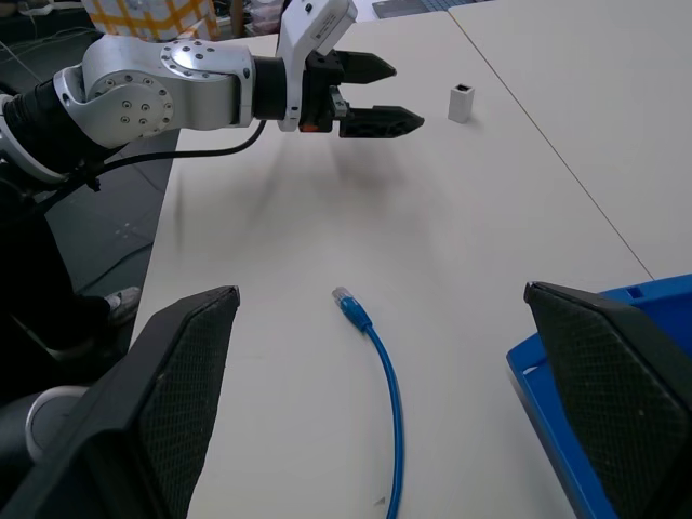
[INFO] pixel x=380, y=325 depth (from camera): 30.5 cm
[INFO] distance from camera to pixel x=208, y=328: 8.3 cm
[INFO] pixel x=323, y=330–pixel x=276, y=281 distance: 6.0 cm
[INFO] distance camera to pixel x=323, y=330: 30.6 cm
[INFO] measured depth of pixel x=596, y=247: 33.7 cm
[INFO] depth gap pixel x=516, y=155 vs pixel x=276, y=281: 7.7 cm
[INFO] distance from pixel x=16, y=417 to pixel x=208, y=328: 43.4 cm
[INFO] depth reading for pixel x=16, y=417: 39.0 cm
